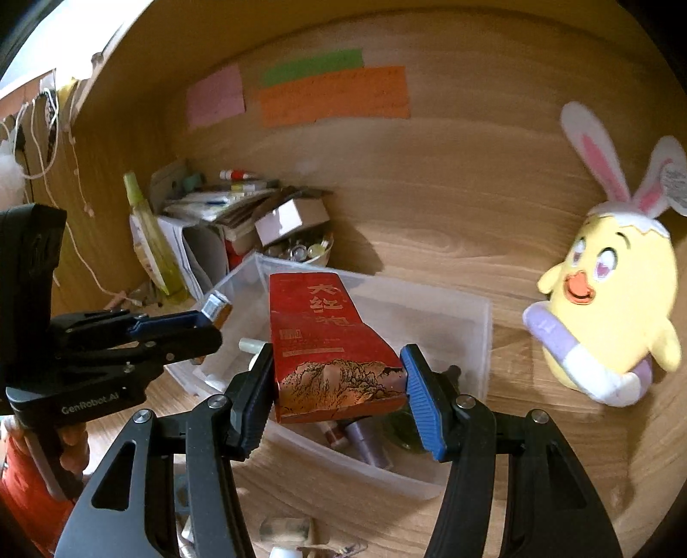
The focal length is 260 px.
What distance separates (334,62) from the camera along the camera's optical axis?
9.11 inches

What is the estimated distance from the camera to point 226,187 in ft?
1.238

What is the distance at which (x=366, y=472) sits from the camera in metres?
0.113

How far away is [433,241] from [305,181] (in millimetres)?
195

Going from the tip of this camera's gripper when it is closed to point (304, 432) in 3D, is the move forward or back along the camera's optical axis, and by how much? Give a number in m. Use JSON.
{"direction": "forward", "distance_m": 0.073}

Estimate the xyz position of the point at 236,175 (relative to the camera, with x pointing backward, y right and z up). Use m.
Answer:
(-0.379, -0.165, 0.175)

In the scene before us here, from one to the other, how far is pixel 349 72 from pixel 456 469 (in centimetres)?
34.6

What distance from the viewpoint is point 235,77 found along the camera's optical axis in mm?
287

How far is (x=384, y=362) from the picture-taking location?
0.353ft

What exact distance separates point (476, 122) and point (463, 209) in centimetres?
10.6

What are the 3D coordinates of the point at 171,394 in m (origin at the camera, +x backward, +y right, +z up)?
(-0.238, -0.189, -0.124)

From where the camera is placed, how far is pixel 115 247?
0.363m

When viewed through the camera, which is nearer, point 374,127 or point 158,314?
point 374,127

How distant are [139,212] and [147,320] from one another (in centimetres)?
23.1

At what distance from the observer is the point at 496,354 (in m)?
0.239

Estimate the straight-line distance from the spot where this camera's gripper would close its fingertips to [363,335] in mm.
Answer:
16

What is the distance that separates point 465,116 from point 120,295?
2.030 feet

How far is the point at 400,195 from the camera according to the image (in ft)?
1.007

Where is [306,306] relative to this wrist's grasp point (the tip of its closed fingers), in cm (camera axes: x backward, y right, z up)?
(-3.3, -2.1, 2.3)

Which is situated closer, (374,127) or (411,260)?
(374,127)

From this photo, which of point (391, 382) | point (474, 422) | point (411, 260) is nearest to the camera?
point (474, 422)

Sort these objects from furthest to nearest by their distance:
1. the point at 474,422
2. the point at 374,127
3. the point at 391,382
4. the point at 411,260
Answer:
the point at 411,260, the point at 374,127, the point at 391,382, the point at 474,422

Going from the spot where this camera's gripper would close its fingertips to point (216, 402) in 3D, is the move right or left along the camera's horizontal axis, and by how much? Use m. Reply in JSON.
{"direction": "left", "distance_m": 0.042}

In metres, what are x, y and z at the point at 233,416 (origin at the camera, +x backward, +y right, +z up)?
(-0.071, -0.033, -0.042)

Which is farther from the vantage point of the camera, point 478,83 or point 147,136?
point 147,136

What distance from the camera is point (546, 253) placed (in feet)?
0.817

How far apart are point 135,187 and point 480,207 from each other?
0.446m
